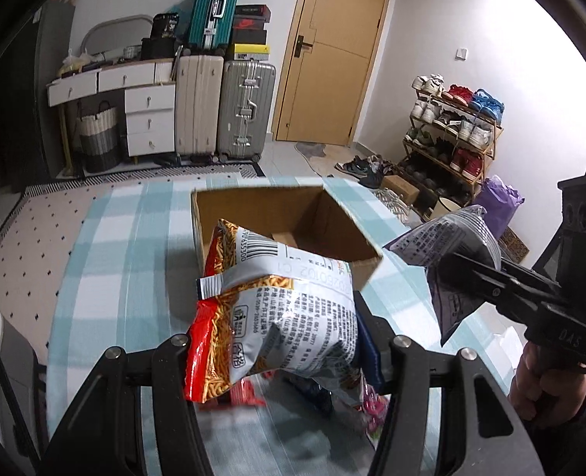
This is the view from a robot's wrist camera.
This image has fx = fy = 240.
Please compare the surface at (170, 275) and the red-and-white crinkled foil noodle-snack bag located at (274, 311) and say which is nearer to the camera. Reply in plain English.
=> The red-and-white crinkled foil noodle-snack bag located at (274, 311), I think.
Please report the distance between the lens and the blue-and-white checked tablecloth located at (116, 238). Reply in plain English.
=> 38.8 centimetres.
Please estimate how far the surface at (170, 275) lies from the red-and-white crinkled foil noodle-snack bag located at (274, 311). Reply in plain English.
=> Estimated: 35.1 centimetres.
Estimate how far from the lens the surface at (360, 124) is. Reply in plain English.
=> Depth: 305.0 centimetres.
Give the 3D distance separating the blue-and-white checked tablecloth located at (116, 238) and the surface at (285, 51). Reply in plain English.
=> My estimate is 263.2 centimetres.
Relative to the camera, is the surface at (377, 122) farther off than the surface at (389, 207)? Reply YES or NO.
=> YES
Between the surface at (202, 38) and the surface at (377, 122), what's the distance? Reply in plain English.
=> 237.7 centimetres
Camera distance of the surface at (285, 51)? Reply in plain English.
=> The surface at (285, 51) sits about 203.7 centimetres away.
